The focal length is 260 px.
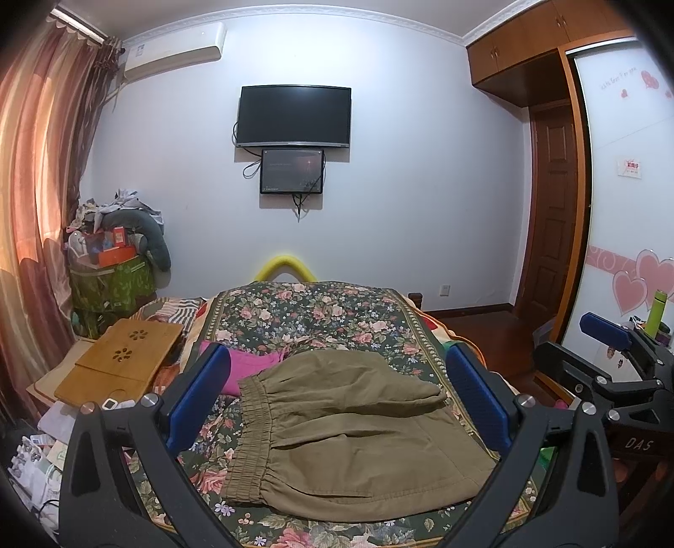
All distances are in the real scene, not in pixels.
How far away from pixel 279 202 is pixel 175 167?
811 millimetres

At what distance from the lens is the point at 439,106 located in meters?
1.583

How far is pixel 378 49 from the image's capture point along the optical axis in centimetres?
138.6

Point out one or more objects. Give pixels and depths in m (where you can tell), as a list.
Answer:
- TV [295,116]: 1.416 m
- pink garment [253,367]
- wooden lap tray [122,358]
- floral bedspread [321,312]: 0.928 m

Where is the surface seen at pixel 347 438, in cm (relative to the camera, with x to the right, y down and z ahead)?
(1.2, 23.0, 30.4)

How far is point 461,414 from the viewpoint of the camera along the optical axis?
410 millimetres

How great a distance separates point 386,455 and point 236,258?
1626 millimetres

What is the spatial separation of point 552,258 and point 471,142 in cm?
118.6

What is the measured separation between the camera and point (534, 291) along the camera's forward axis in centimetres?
184.8

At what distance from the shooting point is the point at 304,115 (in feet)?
4.666

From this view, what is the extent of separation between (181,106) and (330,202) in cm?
132.4

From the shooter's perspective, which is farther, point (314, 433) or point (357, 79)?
point (357, 79)

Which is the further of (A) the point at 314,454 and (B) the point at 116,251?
(B) the point at 116,251

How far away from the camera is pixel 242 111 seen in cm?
134.4

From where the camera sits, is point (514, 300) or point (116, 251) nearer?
point (116, 251)

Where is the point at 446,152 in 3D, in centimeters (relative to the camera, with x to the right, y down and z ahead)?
(82.0, -90.3, 169.8)

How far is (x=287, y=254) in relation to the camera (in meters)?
1.729

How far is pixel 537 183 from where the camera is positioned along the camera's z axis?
1.722 meters
